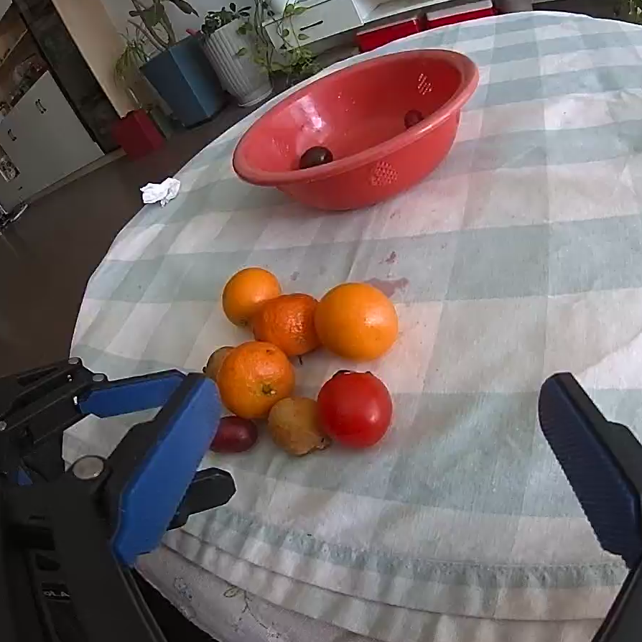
Operator: Determine whether the tomato @ 353,402 is wider than 2 cm.
Robot: Yes
Operator: Range to the white tissue @ 166,191 (centimetres)?
Robot: Its depth is about 46.3 cm.
